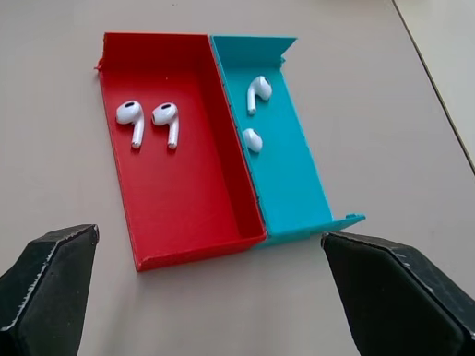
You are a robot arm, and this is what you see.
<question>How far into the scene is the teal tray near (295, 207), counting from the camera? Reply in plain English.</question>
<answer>Seen from the camera, the teal tray near (295, 207) lies at a depth of 10.0 inches.</answer>
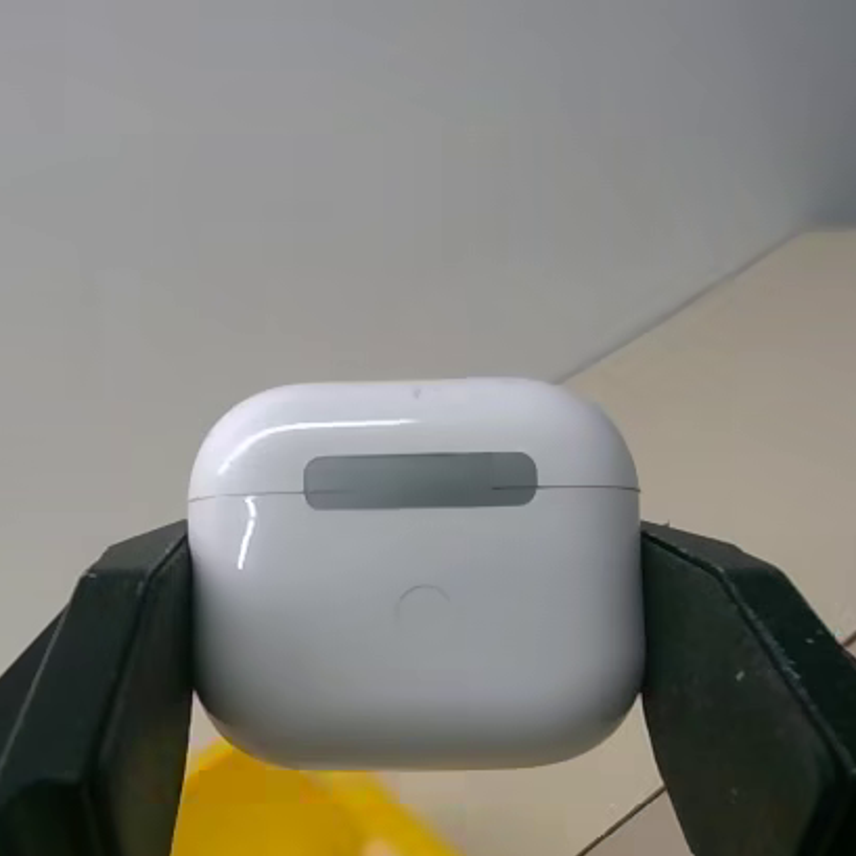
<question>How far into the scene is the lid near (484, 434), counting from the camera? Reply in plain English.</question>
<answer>Seen from the camera, the lid near (484, 434) lies at a depth of 3.4 inches.</answer>
